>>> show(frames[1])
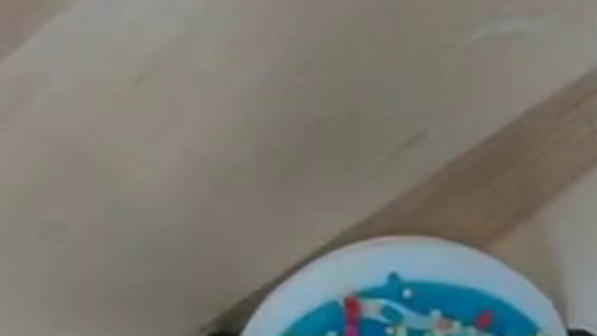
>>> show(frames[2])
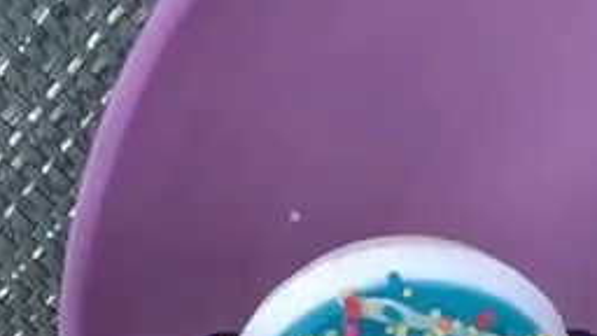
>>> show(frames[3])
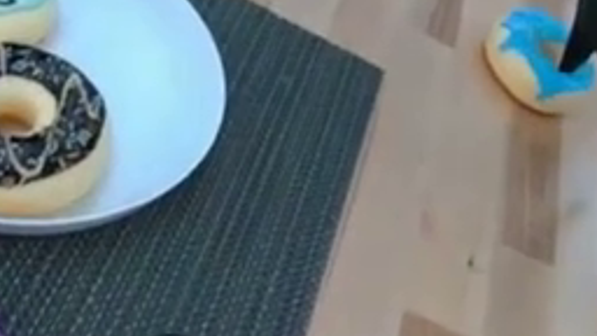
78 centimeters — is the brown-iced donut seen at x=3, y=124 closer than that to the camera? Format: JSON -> {"value": true}
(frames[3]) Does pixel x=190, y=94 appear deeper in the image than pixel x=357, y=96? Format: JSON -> {"value": false}
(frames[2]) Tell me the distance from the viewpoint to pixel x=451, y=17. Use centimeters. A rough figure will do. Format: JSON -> {"value_cm": 10}
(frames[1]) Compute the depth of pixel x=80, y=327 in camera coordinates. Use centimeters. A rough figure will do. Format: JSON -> {"value_cm": 11}
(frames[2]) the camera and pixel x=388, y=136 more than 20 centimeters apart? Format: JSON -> {"value": false}
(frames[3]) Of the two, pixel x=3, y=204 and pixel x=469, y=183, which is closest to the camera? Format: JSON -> {"value": "pixel x=3, y=204"}
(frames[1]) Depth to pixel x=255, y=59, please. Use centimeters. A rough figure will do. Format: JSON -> {"value_cm": 10}
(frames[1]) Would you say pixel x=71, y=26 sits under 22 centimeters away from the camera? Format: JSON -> {"value": true}
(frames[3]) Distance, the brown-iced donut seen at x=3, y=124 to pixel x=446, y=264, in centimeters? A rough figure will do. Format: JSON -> {"value_cm": 23}
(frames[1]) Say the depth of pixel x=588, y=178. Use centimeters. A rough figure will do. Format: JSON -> {"value_cm": 10}
